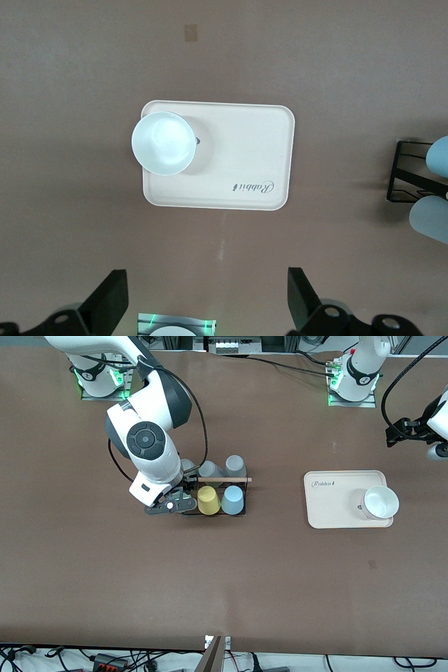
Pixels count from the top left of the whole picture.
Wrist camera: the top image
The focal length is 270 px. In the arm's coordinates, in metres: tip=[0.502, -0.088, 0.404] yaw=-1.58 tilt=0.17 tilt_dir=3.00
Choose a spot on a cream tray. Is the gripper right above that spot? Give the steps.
Cream tray: pixel (238, 150)
Going straight down, the gripper lands at: (225, 150)
Gap right in the picture ≈ 0.027 m
Gap up in the picture ≈ 0.000 m
Picture right, in the arm's axes = (cos(yaw), sin(yaw)) = (cos(-1.58), sin(-1.58)) = (-0.009, -1.000)
Picture up, in the arm's axes = (-sin(yaw), cos(yaw)) = (1.000, -0.009)
Move = gap right · picture right + gap up · picture up = 0.027 · (-0.009, -1.000) + 0.000 · (1.000, -0.009) = (0.000, -0.027) m
Target = tip + move = (0.502, -0.088) + (0.000, -0.027) = (0.502, -0.115) m
Length of the move = √(0.000² + (-0.027)²) = 0.027 m
Lined up (within 0.02 m)? 0.027 ≥ 0.02, so no
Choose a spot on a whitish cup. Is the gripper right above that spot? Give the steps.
Whitish cup: pixel (163, 144)
Going straight down, the gripper lands at: (225, 150)
Gap right in the picture ≈ -0.123 m
Gap up in the picture ≈ 0.019 m
Picture right, in the arm's axes = (cos(yaw), sin(yaw)) = (cos(-1.58), sin(-1.58)) = (-0.009, -1.000)
Picture up, in the arm's axes = (-sin(yaw), cos(yaw)) = (1.000, -0.009)
Move = gap right · picture right + gap up · picture up = -0.123 · (-0.009, -1.000) + 0.019 · (1.000, -0.009) = (0.020, 0.123) m
Target = tip + move = (0.502, -0.088) + (0.020, 0.123) = (0.522, 0.035) m
Length of the move = √(0.020² + 0.123²) = 0.125 m
Lined up (within 0.02 m)? 0.125 ≥ 0.02, so no
